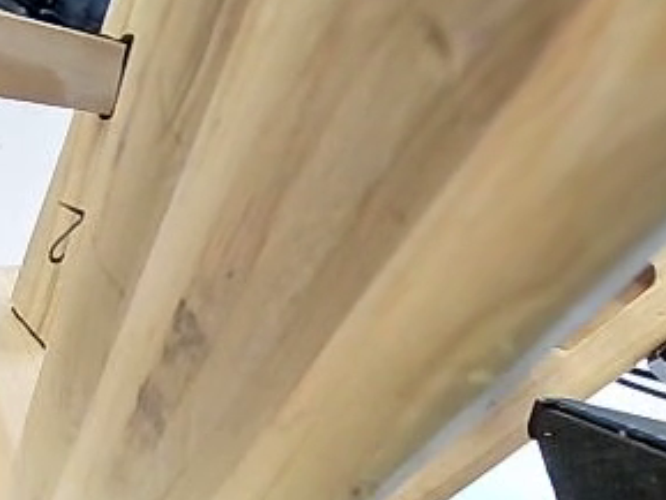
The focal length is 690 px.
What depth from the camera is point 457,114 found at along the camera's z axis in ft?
0.249

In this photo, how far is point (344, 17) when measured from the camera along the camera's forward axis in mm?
78

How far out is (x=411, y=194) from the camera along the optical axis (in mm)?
78

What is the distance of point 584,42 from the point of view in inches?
2.79

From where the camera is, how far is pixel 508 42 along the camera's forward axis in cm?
7.4
